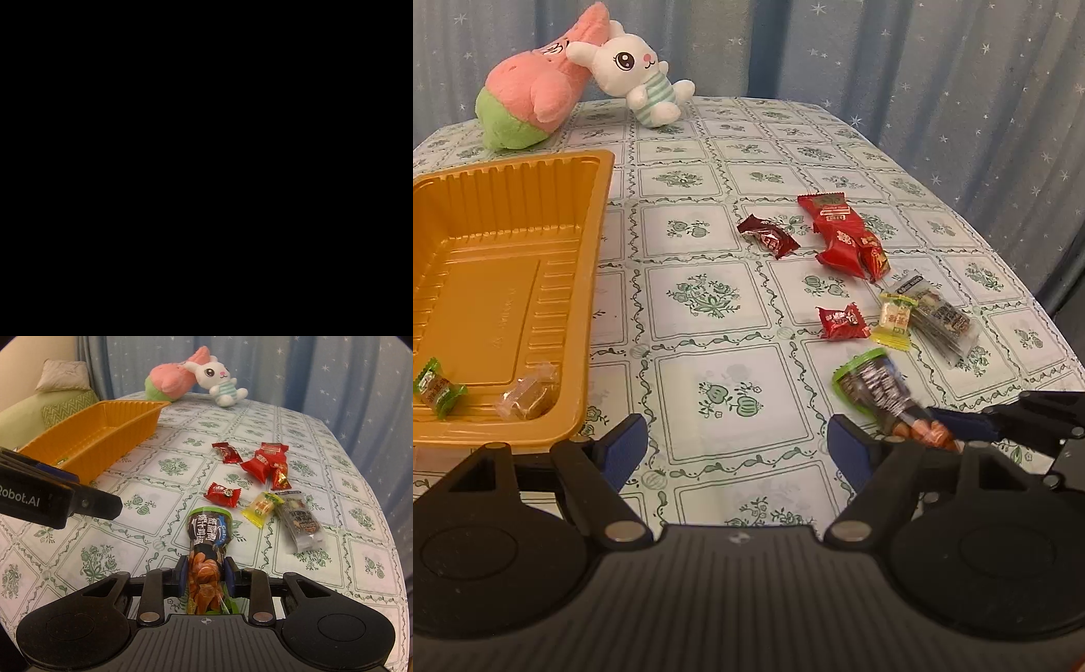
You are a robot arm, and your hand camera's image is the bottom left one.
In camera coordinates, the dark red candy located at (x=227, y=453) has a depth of 11 in.
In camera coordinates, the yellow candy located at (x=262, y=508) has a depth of 8 in.
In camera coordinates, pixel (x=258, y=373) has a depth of 23 in.
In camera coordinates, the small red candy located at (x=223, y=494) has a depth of 8 in.
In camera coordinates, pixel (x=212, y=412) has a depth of 18 in.
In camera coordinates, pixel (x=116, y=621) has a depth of 2 in.
